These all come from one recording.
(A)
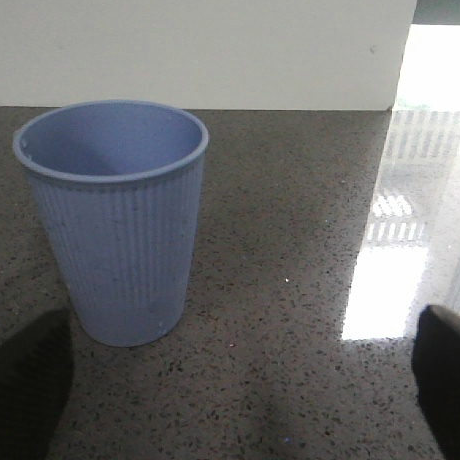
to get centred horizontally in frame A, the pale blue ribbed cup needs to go right.
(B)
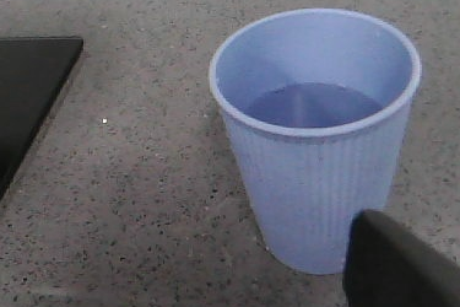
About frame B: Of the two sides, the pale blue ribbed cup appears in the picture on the right.
